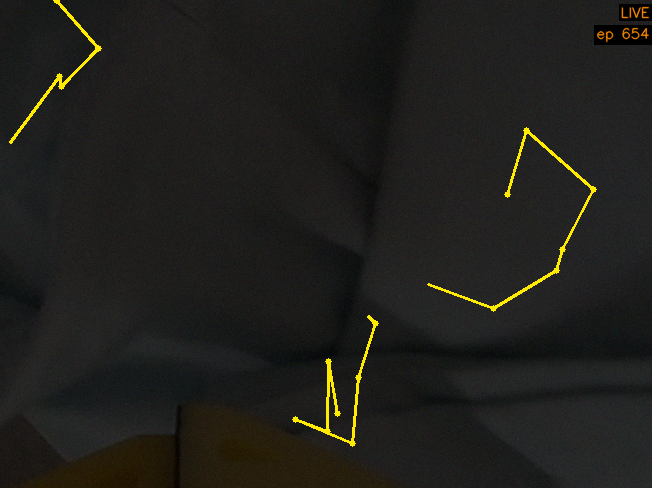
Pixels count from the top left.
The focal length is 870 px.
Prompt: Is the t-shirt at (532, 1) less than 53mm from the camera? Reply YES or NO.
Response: NO.

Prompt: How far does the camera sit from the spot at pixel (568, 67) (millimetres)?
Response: About 116mm.

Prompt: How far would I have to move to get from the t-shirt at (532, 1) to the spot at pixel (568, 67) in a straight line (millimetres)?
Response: About 10mm.

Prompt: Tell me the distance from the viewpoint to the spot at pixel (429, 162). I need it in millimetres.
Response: About 120mm.

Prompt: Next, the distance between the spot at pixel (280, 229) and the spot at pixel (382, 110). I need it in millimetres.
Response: About 22mm.

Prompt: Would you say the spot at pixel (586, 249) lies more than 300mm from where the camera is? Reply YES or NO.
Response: NO.

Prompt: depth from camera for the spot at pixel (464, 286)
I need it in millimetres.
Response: About 128mm.

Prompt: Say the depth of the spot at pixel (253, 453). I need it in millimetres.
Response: About 86mm.

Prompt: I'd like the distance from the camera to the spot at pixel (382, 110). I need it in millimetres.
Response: About 126mm.

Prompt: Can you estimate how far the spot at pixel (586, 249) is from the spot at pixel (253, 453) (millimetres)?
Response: About 61mm.

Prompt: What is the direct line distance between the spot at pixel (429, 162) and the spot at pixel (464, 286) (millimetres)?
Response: About 19mm.

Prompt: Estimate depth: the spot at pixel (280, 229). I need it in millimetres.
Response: About 127mm.

